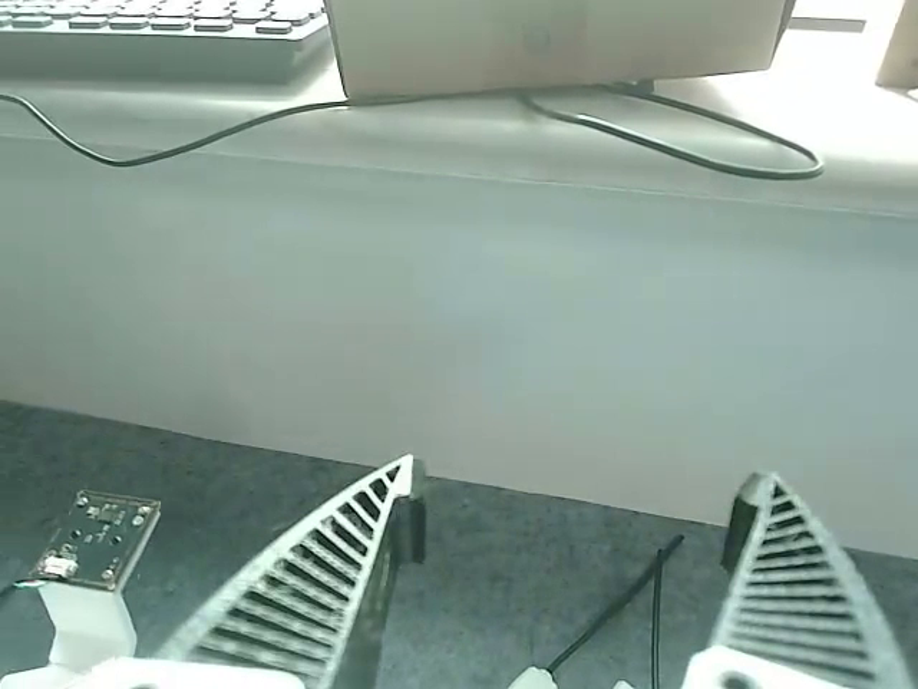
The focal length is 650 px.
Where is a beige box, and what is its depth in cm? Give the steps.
Position in the image: (396, 46)
Endpoints: (336, 48), (775, 48)
Size in the image = 775 - 336 = 439 px
Physical size ≈ 17.1 cm
Depth = focal length · physical size / size in the image = 650 · 17.1 / 439 = 25.3 cm
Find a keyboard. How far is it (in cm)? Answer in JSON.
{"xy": [260, 42], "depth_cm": 27.5}
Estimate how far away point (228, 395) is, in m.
0.45
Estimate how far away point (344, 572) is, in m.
0.09
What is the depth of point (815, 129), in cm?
24.8
